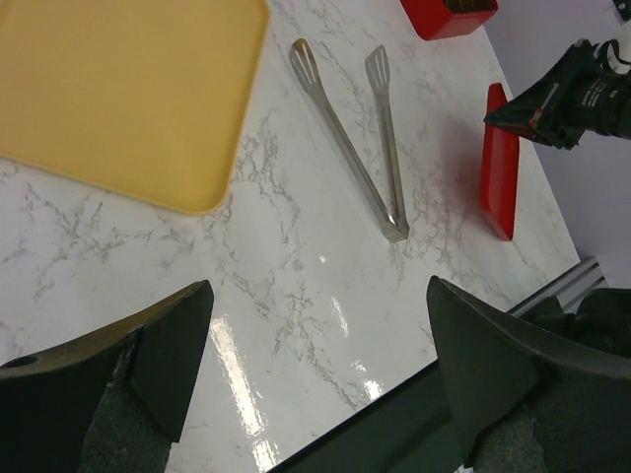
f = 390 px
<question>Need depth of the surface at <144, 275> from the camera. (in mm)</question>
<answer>That's 333 mm.</answer>
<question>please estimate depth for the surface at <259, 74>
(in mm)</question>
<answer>That's 451 mm.</answer>
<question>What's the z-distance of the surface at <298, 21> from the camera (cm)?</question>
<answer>Around 50.6 cm.</answer>
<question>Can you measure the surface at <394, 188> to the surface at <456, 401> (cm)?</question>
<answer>Best guess: 41.1 cm.</answer>
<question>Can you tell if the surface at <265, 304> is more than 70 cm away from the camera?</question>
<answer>Nope</answer>
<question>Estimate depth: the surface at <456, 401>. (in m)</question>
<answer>That's 0.113 m.</answer>
